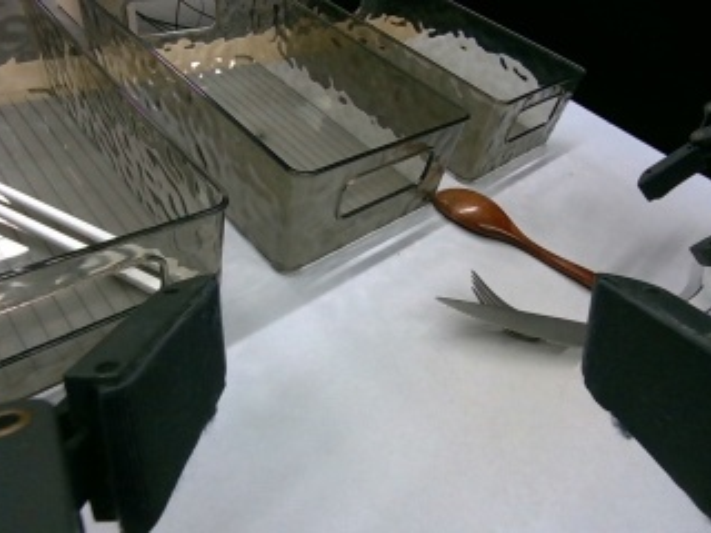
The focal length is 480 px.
Looking through the camera, point (438, 503) is about 22.0 cm away.
Point (141, 387) has a depth from the camera of 6.7 cm.
The z-distance from the camera to point (512, 47) is 47.7 cm.
